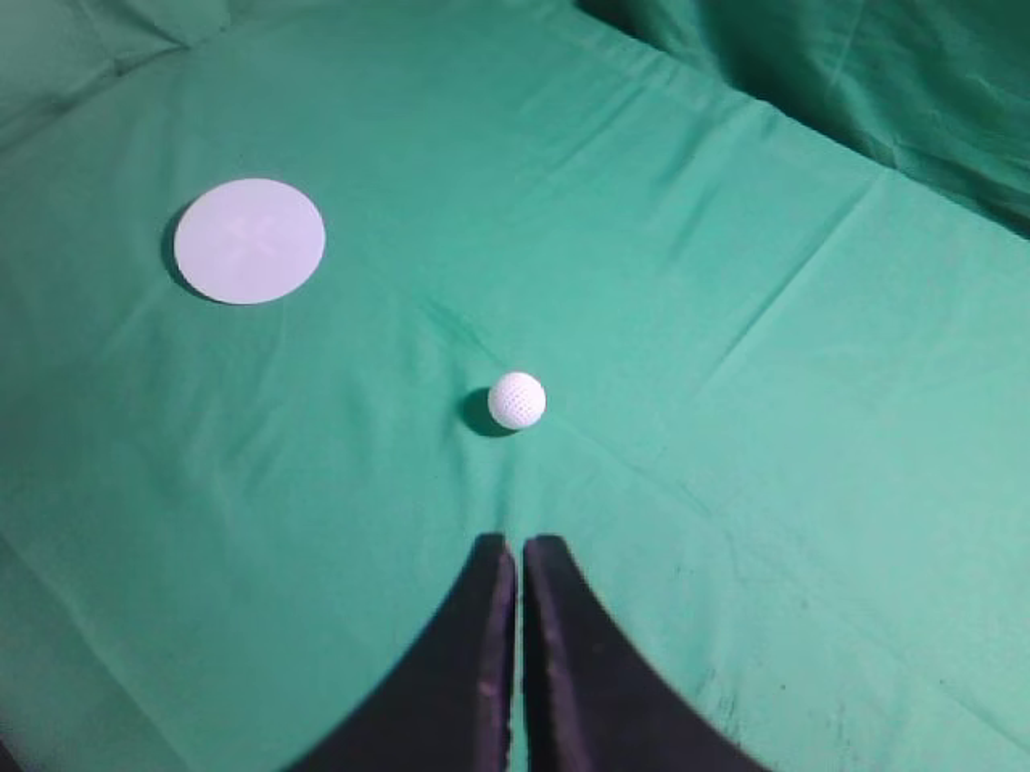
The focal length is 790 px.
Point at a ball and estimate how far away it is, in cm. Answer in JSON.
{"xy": [517, 401], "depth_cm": 54.3}
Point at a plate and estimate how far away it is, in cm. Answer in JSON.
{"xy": [251, 240], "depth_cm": 66.1}
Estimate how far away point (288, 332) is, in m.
0.624
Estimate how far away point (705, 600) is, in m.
0.503
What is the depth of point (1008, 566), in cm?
50.6
